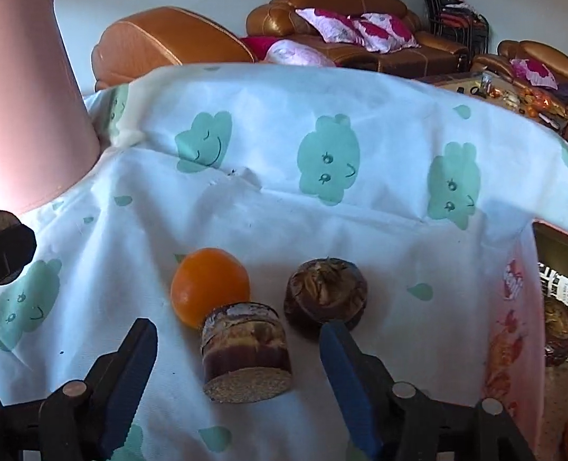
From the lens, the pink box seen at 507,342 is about 0.117 metres away.
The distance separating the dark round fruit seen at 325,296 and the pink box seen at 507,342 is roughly 0.091 metres.
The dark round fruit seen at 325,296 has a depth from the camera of 0.137 metres.
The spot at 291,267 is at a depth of 0.174 metres.
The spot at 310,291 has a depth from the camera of 0.140 metres.
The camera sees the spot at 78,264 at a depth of 0.164 metres.
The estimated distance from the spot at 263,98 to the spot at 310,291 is 0.156 metres.
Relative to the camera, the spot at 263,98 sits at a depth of 0.229 metres.
